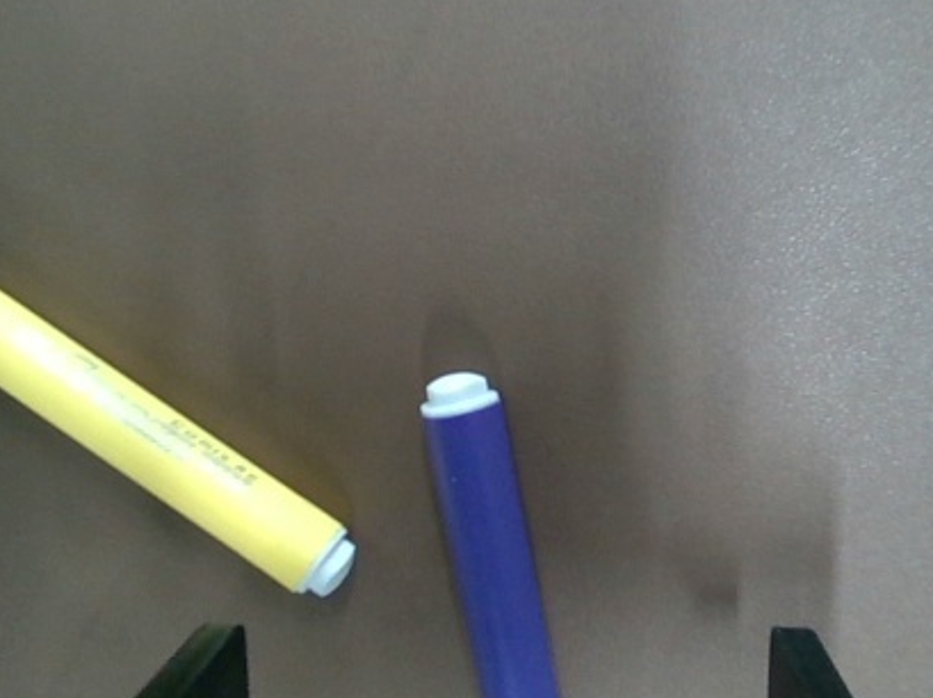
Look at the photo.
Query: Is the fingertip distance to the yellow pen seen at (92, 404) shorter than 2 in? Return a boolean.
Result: False
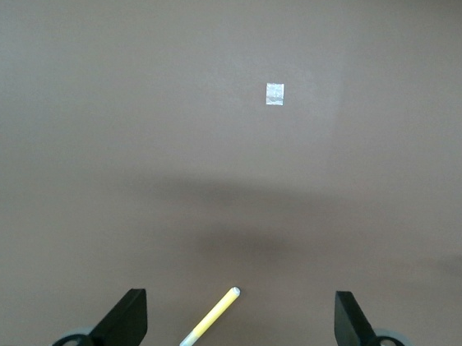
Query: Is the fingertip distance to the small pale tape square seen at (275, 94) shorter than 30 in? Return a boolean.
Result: True
